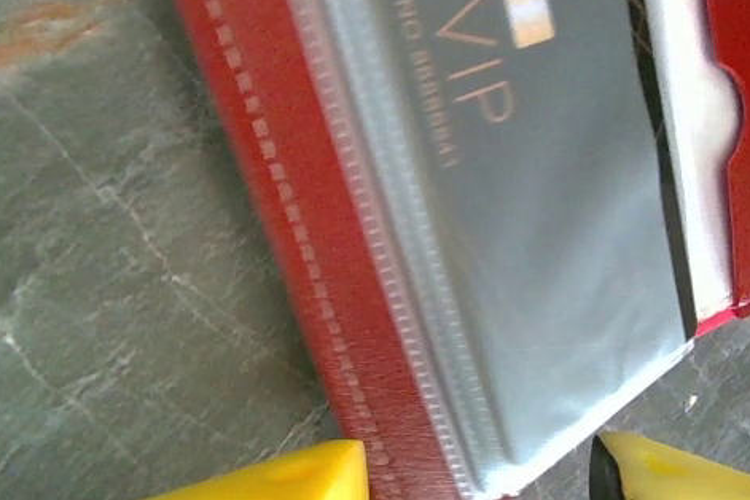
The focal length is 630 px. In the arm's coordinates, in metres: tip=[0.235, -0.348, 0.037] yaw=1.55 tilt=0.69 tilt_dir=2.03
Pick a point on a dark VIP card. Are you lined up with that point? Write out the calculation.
Dark VIP card: pixel (527, 187)
Going straight down, the gripper lands at: (446, 445)
Gap right in the picture ~ 0.015 m
Gap up in the picture ~ 0.040 m
Picture right, in the arm's axes = (cos(yaw), sin(yaw)) = (cos(1.55), sin(1.55)) = (0.021, 1.000)
Picture up, in the arm's axes = (-sin(yaw), cos(yaw)) = (-1.000, 0.021)
Move = gap right * picture right + gap up * picture up = 0.015 * (0.021, 1.000) + 0.040 * (-1.000, 0.021) = (-0.040, 0.016) m
Target = tip + move = (0.235, -0.348) + (-0.040, 0.016) = (0.195, -0.332) m
Length of the move = sqrt((-0.040)**2 + 0.016**2) = 0.043 m
Lined up (within 0.02 m)? 0.043 >= 0.02, so no
